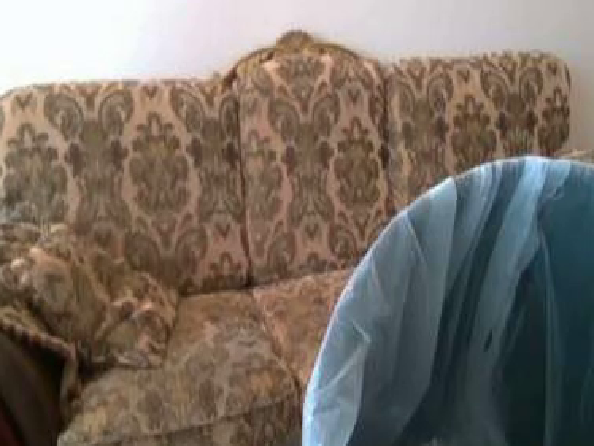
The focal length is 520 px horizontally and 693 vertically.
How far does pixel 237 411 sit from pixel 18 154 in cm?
91.1

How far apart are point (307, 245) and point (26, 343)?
92.2cm

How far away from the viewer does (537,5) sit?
7.440 ft

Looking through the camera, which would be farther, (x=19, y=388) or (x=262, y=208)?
(x=262, y=208)

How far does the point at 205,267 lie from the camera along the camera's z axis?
163.8cm

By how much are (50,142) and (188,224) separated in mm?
440

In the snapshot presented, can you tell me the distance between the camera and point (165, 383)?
3.749 feet

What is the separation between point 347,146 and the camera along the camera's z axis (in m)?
1.788

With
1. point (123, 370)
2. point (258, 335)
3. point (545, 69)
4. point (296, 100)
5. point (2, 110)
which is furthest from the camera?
point (545, 69)

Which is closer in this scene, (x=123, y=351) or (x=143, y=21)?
(x=123, y=351)

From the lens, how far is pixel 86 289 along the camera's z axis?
121.8 centimetres

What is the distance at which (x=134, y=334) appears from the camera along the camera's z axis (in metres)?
1.221

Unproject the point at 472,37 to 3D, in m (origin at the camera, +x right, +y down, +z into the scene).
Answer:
(0.720, -0.572, 2.203)

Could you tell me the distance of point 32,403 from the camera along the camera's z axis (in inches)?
40.91

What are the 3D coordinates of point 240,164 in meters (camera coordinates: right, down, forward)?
(-0.190, -0.143, 1.711)

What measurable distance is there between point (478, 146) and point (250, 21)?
0.896 m

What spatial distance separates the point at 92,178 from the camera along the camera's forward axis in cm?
154.8

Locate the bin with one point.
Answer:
[561,370]
